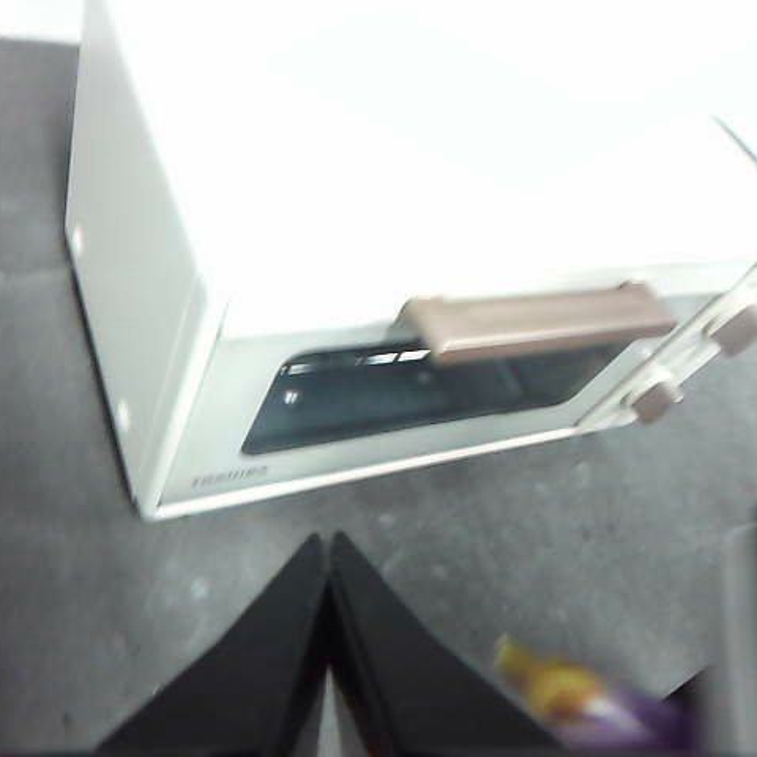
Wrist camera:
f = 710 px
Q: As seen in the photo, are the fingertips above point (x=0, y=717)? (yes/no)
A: yes
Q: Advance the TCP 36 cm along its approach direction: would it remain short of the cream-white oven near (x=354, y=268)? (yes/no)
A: no
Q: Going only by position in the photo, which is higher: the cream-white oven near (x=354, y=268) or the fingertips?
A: the cream-white oven near (x=354, y=268)
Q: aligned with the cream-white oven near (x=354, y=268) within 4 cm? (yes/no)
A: yes
